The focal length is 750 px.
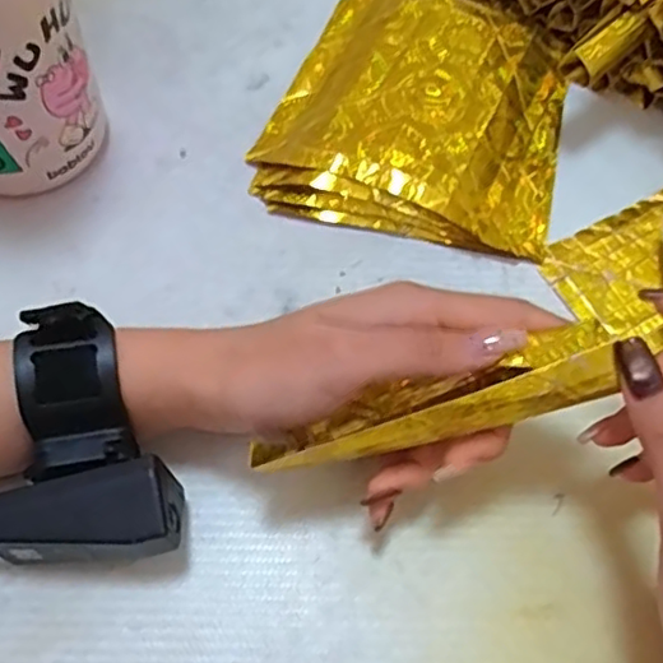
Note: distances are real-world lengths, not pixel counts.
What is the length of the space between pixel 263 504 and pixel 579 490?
131 millimetres

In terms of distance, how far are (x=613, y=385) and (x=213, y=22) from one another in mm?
323

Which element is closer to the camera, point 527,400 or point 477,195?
point 527,400

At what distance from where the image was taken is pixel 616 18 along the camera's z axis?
36.3 cm

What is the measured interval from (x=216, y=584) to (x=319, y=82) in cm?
26.6

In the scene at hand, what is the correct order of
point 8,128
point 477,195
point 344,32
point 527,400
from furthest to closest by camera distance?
point 344,32 → point 477,195 → point 8,128 → point 527,400

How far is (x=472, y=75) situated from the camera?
0.398m

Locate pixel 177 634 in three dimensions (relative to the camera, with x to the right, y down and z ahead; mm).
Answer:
(-58, 115, 286)

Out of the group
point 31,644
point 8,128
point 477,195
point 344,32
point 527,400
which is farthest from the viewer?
point 344,32

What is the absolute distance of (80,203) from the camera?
382mm

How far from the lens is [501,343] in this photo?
10.31 inches

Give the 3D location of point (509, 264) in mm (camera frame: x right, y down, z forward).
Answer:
(87, -33, 366)

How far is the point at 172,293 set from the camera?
356 mm

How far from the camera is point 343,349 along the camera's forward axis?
255 mm

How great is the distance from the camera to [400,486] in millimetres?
280

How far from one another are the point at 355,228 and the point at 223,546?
0.548 ft

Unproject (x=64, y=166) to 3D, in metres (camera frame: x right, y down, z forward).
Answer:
(-0.131, -0.081, 0.370)

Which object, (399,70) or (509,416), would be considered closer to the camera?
(509,416)

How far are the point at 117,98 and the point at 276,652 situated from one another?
0.294 m

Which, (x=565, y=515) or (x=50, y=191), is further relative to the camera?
(x=50, y=191)

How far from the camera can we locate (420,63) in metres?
0.398

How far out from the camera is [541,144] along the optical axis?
397mm

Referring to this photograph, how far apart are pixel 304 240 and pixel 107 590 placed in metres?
0.182
